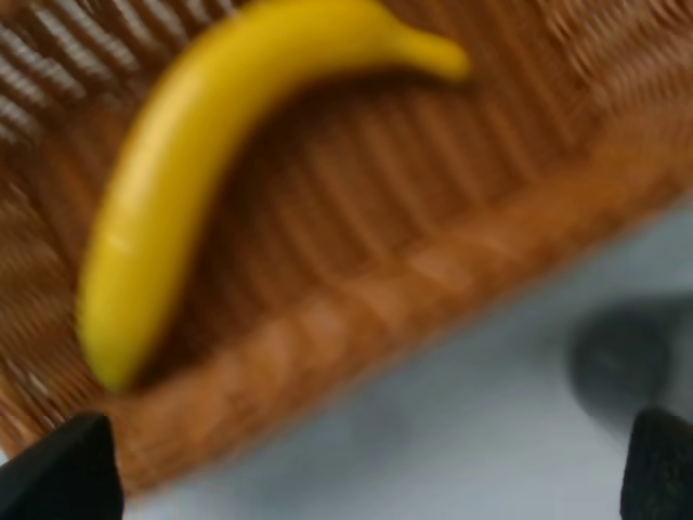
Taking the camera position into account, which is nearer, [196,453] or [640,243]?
[196,453]

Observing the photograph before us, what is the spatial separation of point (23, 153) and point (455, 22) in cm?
20.6

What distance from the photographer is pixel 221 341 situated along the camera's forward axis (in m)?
0.295

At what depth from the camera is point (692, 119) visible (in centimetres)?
25.2

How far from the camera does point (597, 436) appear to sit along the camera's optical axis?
295 millimetres

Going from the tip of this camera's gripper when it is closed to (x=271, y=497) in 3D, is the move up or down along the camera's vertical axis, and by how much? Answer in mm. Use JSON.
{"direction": "down", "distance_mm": 71}

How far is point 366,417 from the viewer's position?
29.0cm

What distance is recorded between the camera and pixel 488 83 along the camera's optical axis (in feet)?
1.000

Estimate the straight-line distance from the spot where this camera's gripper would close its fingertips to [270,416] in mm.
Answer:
96

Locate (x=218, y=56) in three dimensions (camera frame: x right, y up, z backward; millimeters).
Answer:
(-52, 85, -270)

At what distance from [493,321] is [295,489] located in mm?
115

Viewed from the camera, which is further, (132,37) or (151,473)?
(132,37)

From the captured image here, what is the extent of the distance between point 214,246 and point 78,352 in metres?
0.074

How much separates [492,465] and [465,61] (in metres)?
0.182

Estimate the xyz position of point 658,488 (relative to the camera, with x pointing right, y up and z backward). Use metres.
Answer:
(0.051, -0.036, -0.107)

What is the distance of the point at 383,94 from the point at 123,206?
126mm

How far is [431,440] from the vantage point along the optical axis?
0.954 feet

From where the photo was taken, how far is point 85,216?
0.295 m

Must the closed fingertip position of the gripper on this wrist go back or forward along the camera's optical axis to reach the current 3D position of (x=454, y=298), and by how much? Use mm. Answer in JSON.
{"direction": "forward", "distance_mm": 100}

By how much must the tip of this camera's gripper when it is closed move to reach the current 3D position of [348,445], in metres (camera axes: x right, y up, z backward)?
(-0.003, -0.049, -0.169)

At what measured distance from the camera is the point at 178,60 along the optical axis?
11.94 inches

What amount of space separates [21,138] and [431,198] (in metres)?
0.186

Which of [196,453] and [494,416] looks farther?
[494,416]

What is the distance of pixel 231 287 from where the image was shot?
0.297 m

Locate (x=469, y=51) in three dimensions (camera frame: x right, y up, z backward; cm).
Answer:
(5.8, 9.9, -30.5)
